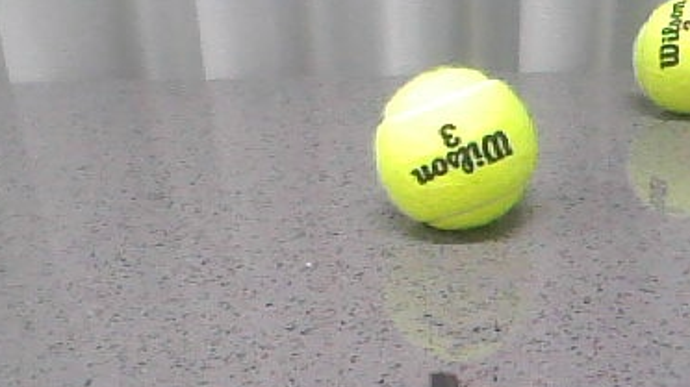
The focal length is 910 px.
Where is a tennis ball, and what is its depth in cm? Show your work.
Pixel: (457, 139)
Edges: (423, 223), (485, 76)
Size in the image = √((485 - 423)² + (223 - 76)²) = 160 px
Actual size ≈ 6.4 cm
Distance from the camera = focal length × actual size / size in the image = 910 × 6.4 / 160 = 36.4 cm
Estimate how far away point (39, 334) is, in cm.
32.0
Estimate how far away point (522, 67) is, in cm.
64.6
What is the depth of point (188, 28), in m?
0.642
